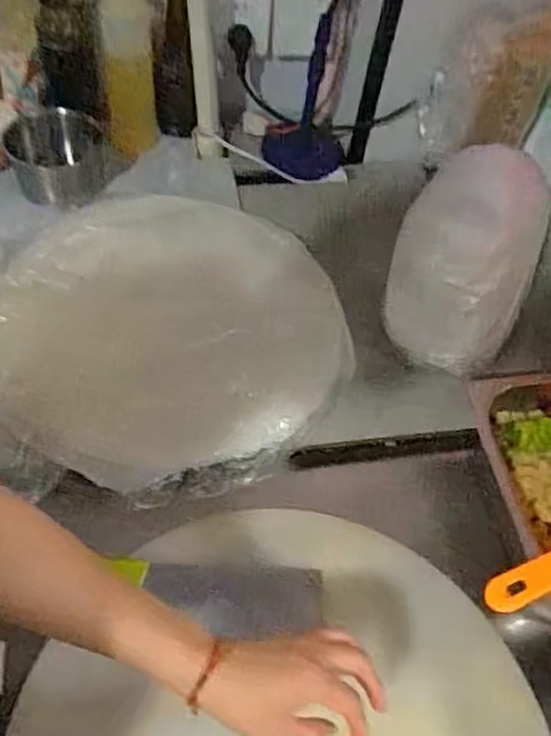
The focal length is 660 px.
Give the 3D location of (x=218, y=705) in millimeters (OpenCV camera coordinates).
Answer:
(-39, 234, 451)

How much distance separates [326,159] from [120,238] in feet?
1.28

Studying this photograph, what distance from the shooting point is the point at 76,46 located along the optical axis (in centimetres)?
87.5

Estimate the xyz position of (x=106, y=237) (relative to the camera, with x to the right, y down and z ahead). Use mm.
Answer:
(-208, -161, 810)

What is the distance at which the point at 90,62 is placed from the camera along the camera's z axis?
0.90m

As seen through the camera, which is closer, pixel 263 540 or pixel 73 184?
pixel 263 540

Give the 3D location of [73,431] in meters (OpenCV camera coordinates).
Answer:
(-0.203, 0.063, 0.657)

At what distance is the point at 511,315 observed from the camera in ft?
2.48

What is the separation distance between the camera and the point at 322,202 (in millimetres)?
994

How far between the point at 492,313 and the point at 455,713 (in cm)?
40.2

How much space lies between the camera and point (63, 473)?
2.149 feet

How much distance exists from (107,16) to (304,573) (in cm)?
74.1

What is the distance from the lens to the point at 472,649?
0.63m

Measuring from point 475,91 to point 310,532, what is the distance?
603 mm

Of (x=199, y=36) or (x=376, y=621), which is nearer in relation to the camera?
(x=376, y=621)

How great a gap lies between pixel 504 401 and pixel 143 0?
68.4cm

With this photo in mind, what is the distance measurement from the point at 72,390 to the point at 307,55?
62.0 cm

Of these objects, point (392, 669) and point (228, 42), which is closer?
point (392, 669)

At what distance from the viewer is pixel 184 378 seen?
693 millimetres

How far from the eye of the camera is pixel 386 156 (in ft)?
3.20

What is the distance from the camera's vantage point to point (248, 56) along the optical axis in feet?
3.22
